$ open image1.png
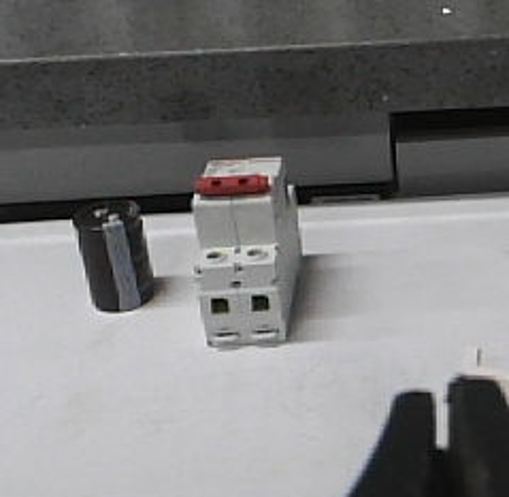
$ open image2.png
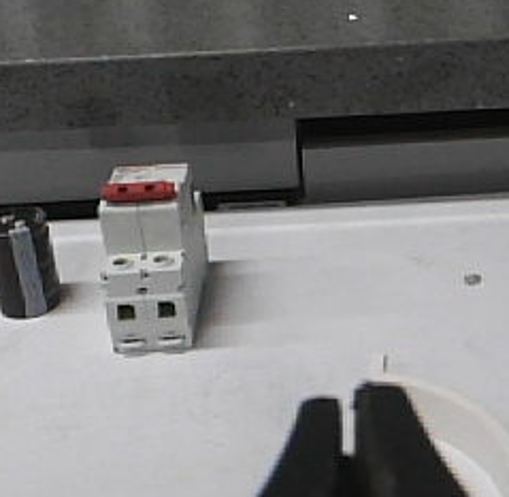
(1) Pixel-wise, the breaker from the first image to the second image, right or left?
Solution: left
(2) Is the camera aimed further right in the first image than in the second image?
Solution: no
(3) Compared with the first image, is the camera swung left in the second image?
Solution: no
